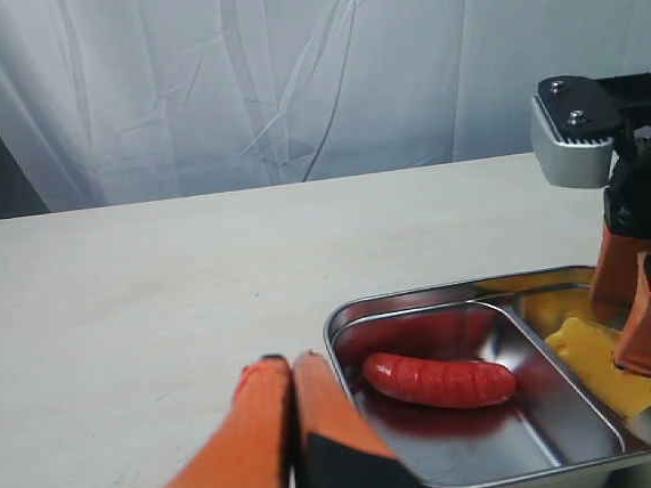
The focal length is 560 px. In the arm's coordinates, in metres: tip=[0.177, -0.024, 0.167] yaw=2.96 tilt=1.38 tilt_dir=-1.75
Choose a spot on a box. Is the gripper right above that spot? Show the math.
Box: pixel (456, 438)
Spot straight below the gripper: below the picture
Gap right in the picture ≈ 0.101 m
Gap up in the picture ≈ 0.148 m
Picture right, in the arm's axes = (cos(yaw), sin(yaw)) = (cos(2.96), sin(2.96)) = (-0.984, 0.181)
Picture up, in the arm's axes = (-sin(yaw), cos(yaw)) = (-0.181, -0.984)
Move = gap right × picture right + gap up × picture up = 0.101 × (-0.984, 0.181) + 0.148 × (-0.181, -0.984) = (-0.126, -0.127) m
Goal = tip + move = (0.177, -0.024) + (-0.126, -0.127) = (0.051, -0.151) m
Length of the move = √((-0.126)² + (-0.127)²) = 0.179 m
Lined up (within 0.02 m)? 0.179 ≥ 0.02, so no
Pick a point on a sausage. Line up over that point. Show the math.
Sausage: pixel (439, 380)
Spot straight below the gripper: below the picture
Gap right in the picture ≈ 0.094 m
Gap up in the picture ≈ 0.171 m
Picture right, in the arm's axes = (cos(yaw), sin(yaw)) = (cos(2.96), sin(2.96)) = (-0.984, 0.181)
Picture up, in the arm's axes = (-sin(yaw), cos(yaw)) = (-0.181, -0.984)
Move = gap right × picture right + gap up × picture up = 0.094 × (-0.984, 0.181) + 0.171 × (-0.181, -0.984) = (-0.123, -0.151) m
Goal = tip + move = (0.177, -0.024) + (-0.123, -0.151) = (0.054, -0.175) m
Length of the move = √((-0.123)² + (-0.151)²) = 0.195 m
Lined up already (within 0.02 m)? 0.195 ≥ 0.02, so no
